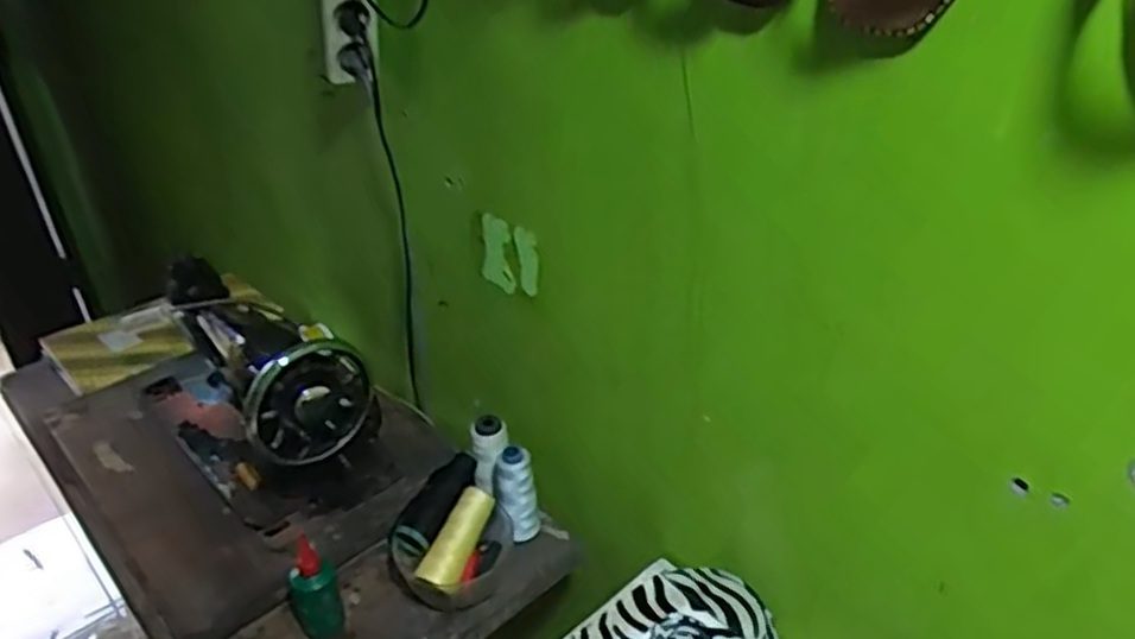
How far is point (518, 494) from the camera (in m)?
0.875
